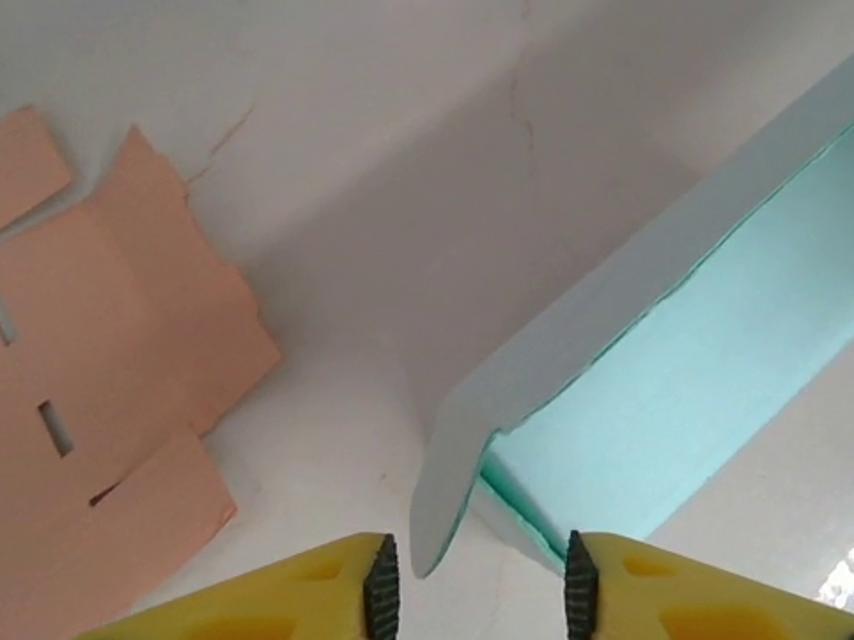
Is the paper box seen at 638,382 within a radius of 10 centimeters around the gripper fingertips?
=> yes
